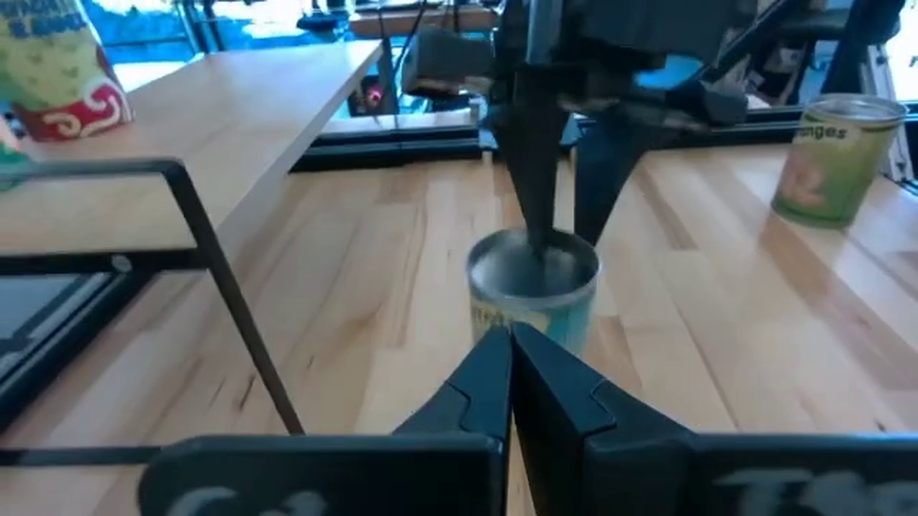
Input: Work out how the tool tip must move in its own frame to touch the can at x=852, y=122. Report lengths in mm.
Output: It's 293mm to the right, 36mm up and 280mm forward in the gripper's frame.
